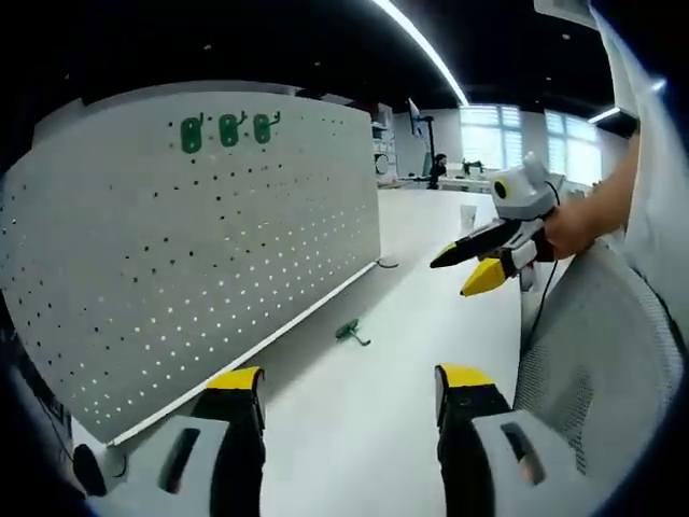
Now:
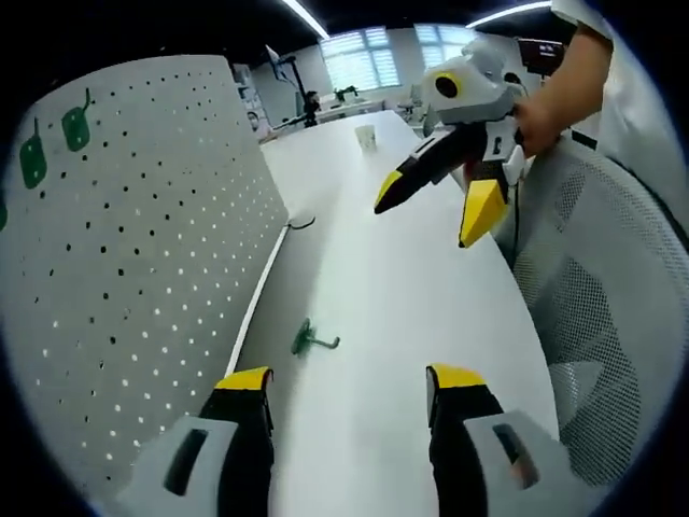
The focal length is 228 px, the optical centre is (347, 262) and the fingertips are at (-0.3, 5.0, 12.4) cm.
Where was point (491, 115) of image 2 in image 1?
[524, 216]
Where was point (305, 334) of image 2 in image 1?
[351, 328]
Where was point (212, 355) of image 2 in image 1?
[268, 319]
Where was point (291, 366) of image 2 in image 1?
[329, 344]
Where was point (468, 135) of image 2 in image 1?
[510, 231]
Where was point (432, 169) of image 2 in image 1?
[480, 248]
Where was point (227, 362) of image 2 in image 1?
[278, 328]
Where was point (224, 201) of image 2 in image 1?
[338, 221]
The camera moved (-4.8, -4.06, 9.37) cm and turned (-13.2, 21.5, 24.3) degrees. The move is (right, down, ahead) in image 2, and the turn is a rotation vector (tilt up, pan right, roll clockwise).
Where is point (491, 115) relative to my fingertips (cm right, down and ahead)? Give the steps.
Match in image 1: (524, 216)
Lens distortion: significant, but it mostly cancels in the depth
With the camera's turn undone = (524, 216) rotated by (13.2, -21.5, -24.3) degrees = (386, 123)
Parallax in x = 386 - 491 = -105 px
Pixels from centre = 386 - 347 = 39 px
Depth = (focal length * move right - pixels from centre * move ahead) / parallax = (228 * (-4.8) - 39 * 9.37) / (-105) = (-1094.4 - 365.43) / (-105) = -1459.83 / (-105) = 13.9 cm
Right of the camera ~ 12.6 cm
Down from the camera ~ -12.9 cm
From the fingertips = (right, down, depth) - fingertips = (12.6, -12.9, 13.9) - (-0.3, 5.0, 12.4) = (12.9, -17.9, 1.5) cm
Between the fingers? no
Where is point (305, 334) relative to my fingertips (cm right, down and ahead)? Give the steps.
Match in image 1: (351, 328)
Lens distortion: small
With the camera's turn undone = (351, 328) rotated by (13.2, -21.5, -24.3) degrees = (283, 287)
Parallax in y = 287 - 334 = -47 px
Pixels from centre = 287 - 262 = 25 px
Depth = (focal length * move down - pixels from centre * move ahead) / parallax = (228 * (-4.06) - 25 * 9.37) / (-47) = (-925.68 - 234.25) / (-47) = -1159.93 / (-47) = 24.7 cm
Right of the camera ~ -4.7 cm
Down from the camera ~ 8.1 cm
From the fingertips = (right, down, depth) - fingertips = (-4.7, 8.1, 24.7) - (-0.3, 5.0, 12.4) = (-4.4, 3.1, 12.3) cm
Between the fingers? no
